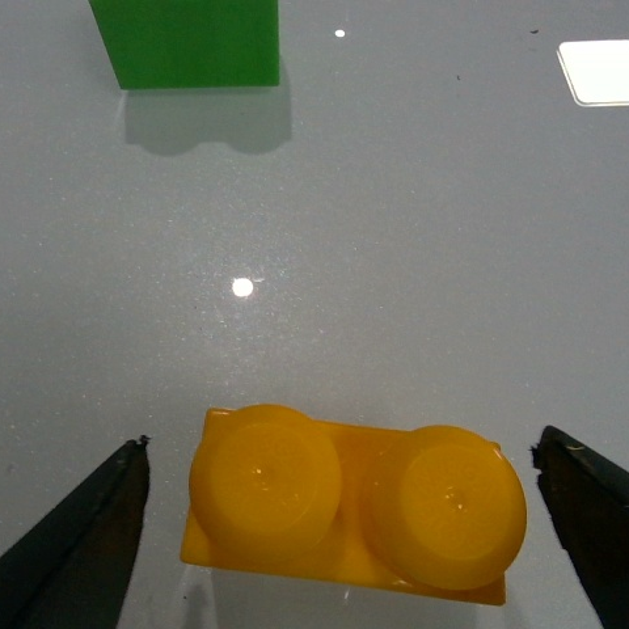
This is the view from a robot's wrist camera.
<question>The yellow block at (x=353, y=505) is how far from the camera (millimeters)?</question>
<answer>97 mm</answer>
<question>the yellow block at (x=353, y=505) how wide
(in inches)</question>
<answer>1.1 in</answer>
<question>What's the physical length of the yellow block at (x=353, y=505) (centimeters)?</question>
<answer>5.8 cm</answer>
